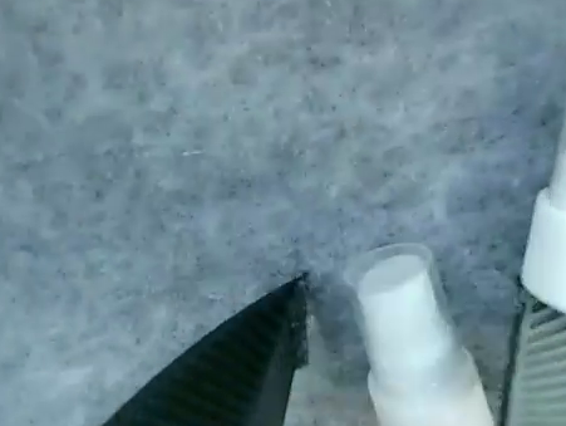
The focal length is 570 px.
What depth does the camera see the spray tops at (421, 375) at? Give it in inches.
4.0

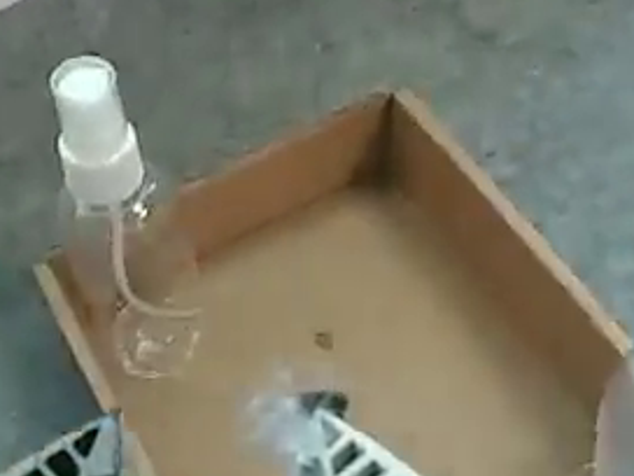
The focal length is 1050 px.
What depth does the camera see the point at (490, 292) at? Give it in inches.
15.6

